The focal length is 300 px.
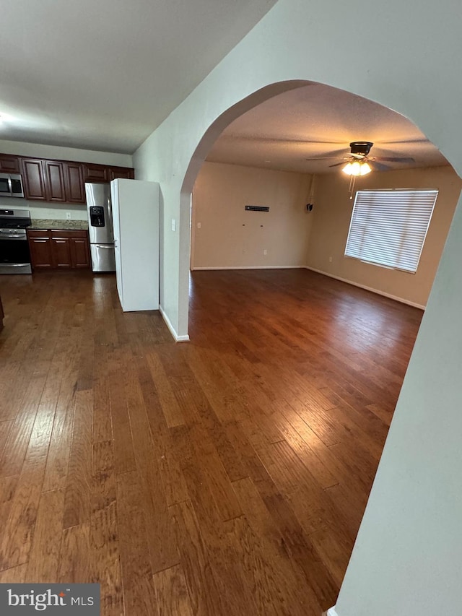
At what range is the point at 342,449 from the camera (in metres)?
1.99

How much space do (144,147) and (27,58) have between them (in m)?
2.81

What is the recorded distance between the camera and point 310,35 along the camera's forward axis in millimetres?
1071

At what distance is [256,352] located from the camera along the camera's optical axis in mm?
3248

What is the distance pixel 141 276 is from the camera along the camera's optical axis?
4098 millimetres

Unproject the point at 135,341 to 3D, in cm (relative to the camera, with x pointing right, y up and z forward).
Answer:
(-107, -37, 329)

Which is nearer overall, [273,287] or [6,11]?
[6,11]

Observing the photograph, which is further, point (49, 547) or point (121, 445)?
point (121, 445)

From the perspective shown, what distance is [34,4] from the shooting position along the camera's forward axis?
59.2 inches

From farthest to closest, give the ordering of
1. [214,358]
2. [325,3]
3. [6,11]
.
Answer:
1. [214,358]
2. [6,11]
3. [325,3]

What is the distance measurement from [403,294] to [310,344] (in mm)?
3212

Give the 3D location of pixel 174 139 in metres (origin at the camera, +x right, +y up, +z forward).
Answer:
(-0.58, 1.73, 3.03)

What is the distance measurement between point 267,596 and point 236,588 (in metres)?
0.13

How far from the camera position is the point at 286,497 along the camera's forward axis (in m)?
1.63

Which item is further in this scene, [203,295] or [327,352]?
[203,295]

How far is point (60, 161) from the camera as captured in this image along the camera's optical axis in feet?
18.5

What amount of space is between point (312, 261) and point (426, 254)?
3.19 meters

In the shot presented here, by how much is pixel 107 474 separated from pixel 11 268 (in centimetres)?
525

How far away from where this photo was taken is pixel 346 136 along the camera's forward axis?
11.8ft

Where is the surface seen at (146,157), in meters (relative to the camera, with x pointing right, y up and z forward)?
(-1.36, 2.40, 4.72)

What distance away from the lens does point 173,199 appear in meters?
3.18

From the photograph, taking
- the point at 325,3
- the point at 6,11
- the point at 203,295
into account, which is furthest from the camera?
the point at 203,295

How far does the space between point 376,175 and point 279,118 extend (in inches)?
154
